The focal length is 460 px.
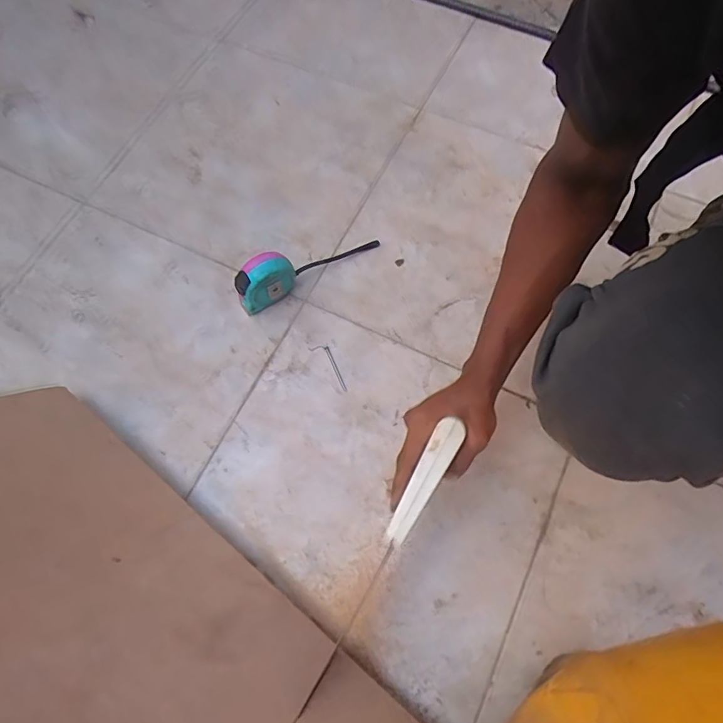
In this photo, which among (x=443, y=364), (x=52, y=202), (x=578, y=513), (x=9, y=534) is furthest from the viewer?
(x=52, y=202)

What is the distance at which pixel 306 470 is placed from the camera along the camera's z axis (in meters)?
0.57

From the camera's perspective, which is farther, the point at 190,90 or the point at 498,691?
the point at 190,90

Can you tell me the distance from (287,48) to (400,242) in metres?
0.46

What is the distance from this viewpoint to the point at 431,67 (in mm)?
825

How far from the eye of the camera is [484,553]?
1.758 feet

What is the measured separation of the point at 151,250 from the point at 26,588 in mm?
481

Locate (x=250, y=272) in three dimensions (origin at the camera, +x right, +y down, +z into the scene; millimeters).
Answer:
(-143, -116, 601)

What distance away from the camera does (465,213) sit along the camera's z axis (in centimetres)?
71.0

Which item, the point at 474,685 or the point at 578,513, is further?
the point at 578,513

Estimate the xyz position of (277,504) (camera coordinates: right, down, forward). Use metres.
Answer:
(-0.102, 0.174, 0.563)

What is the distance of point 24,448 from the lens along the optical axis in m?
0.48

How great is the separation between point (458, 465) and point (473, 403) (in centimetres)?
5.9

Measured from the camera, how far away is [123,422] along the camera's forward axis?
1.961 ft

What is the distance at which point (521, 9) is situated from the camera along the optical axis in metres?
0.88

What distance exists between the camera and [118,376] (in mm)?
633

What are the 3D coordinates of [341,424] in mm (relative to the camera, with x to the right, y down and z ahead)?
(-26, 80, 590)

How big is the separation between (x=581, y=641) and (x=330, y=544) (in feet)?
0.95

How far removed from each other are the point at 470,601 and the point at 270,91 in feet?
2.81

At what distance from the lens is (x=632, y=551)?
529 millimetres

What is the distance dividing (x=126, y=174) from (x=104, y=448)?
0.46 metres

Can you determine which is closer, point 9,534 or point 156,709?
point 156,709

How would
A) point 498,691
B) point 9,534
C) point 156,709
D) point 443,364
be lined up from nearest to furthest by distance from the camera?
1. point 156,709
2. point 9,534
3. point 498,691
4. point 443,364
